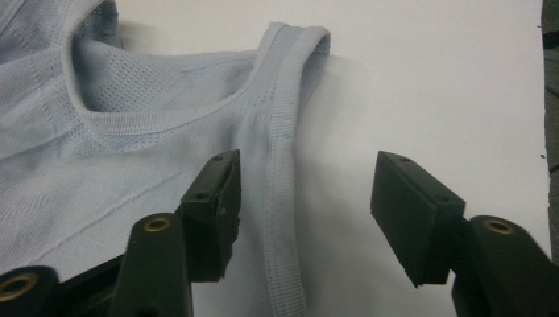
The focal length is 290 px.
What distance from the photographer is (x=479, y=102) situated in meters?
0.198

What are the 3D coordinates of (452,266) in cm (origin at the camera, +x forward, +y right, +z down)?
(7.2, 4.4, 2.7)

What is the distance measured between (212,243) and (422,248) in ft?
0.179

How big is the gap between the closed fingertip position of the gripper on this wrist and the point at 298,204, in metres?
0.064

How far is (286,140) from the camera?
143 mm

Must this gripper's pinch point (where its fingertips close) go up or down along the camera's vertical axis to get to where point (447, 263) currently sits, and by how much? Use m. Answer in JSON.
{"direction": "down", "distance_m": 0.021}

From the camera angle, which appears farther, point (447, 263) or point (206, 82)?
point (206, 82)

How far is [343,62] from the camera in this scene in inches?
8.78

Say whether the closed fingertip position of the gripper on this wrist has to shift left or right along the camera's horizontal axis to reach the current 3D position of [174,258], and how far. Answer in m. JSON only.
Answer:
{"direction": "left", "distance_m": 0.029}

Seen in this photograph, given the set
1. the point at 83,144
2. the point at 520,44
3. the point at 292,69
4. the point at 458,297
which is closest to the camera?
the point at 458,297

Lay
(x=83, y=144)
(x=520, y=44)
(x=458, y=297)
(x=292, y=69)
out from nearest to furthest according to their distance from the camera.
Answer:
(x=458, y=297) < (x=292, y=69) < (x=83, y=144) < (x=520, y=44)

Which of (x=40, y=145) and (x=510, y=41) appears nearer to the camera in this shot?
(x=40, y=145)

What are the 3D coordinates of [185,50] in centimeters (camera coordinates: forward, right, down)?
(24.1, -7.9, -9.0)

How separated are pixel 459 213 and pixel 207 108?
0.495 ft

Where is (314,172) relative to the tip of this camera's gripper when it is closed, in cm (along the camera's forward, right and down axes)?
(6.8, 1.3, 0.2)

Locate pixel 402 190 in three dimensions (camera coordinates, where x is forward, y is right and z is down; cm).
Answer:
(8.5, 3.7, 1.0)

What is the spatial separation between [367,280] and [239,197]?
0.309ft

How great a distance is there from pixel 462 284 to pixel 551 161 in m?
0.167

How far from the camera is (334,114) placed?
7.90 inches

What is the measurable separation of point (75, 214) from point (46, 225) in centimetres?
1.7

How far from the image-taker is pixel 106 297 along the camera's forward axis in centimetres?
6.0

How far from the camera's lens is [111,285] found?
2.49 inches

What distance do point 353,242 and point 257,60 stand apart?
0.416 feet

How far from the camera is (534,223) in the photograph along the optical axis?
0.157m

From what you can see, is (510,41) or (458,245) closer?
(458,245)

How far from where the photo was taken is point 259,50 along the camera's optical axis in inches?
7.46

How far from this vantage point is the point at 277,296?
9.8cm
